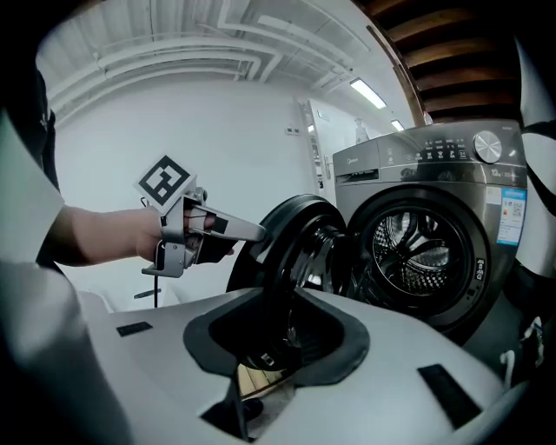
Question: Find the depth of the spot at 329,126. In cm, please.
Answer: 165

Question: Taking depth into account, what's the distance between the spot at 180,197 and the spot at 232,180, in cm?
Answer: 122

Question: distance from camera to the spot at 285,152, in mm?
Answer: 1444

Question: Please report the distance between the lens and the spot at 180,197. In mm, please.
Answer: 128

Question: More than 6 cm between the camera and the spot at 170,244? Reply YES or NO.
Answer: YES

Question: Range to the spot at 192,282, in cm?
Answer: 107

